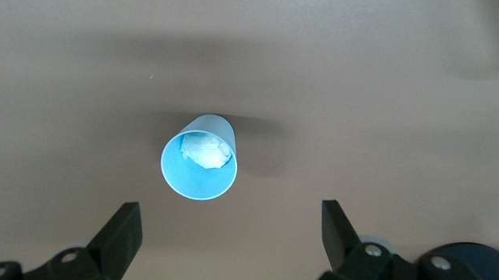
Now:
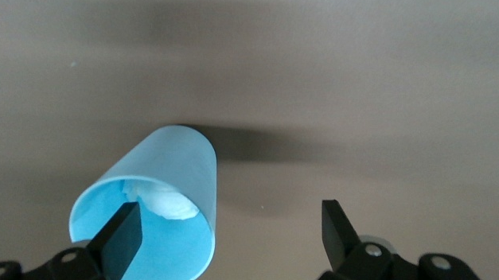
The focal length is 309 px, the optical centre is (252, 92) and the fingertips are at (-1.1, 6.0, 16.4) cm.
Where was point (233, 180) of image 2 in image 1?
[244, 150]
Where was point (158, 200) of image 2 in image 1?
[201, 157]
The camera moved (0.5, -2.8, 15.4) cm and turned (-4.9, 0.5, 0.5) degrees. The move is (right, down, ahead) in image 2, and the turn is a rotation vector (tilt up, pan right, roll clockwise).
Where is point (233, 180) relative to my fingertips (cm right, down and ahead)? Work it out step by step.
Same point in image 1: (244, 150)
Lens distortion: small
With the camera's turn undone = (244, 150) rotated by (4.9, -0.5, -0.5) degrees = (242, 123)
Disparity in y = 123 − 180 = -57 px
Pixels from centre = 123 − 92 = 31 px
Depth = (focal length × move down − pixels from centre × move ahead) ÷ disparity = (309 × (-2.8) − 31 × 15.4) ÷ (-57) = (-865.2 − 477.4) ÷ (-57) = -1342.6 ÷ (-57) = 23.6 cm
Right of the camera = (x − centre x) × depth ÷ focal length = (233 − 252) × 23.6 ÷ 309 = -1.5 cm
Down from the camera = (y − centre y) × depth ÷ focal length = (180 − 92) × 23.6 ÷ 309 = 6.7 cm
Offset = (right, down, depth) − fingertips = (-1.5, 6.7, 23.6) − (-1.1, 6.0, 16.4) = (-0.4, 0.7, 7.2) cm
Between the fingers? no
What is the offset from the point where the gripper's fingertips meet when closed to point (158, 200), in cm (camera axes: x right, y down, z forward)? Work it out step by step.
Same point in image 1: (201, 157)
Lens distortion: small
With the camera's turn undone = (201, 157) rotated by (4.9, -0.5, -0.5) degrees = (199, 130)
Disparity in y = 130 − 200 = -70 px
Pixels from centre = 130 − 92 = 38 px
Depth = (focal length × move down − pixels from centre × move ahead) ÷ disparity = (309 × (-2.8) − 38 × 15.4) ÷ (-70) = (-865.2 − 585.2) ÷ (-70) = -1450.4 ÷ (-70) = 20.7 cm
Right of the camera = (x − centre x) × depth ÷ focal length = (158 − 252) × 20.7 ÷ 309 = -6.3 cm
Down from the camera = (y − centre y) × depth ÷ focal length = (200 − 92) × 20.7 ÷ 309 = 7.2 cm
Offset = (right, down, depth) − fingertips = (-6.3, 7.2, 20.7) − (-1.1, 6.0, 16.4) = (-5.2, 1.2, 4.3) cm
Between the fingers? no
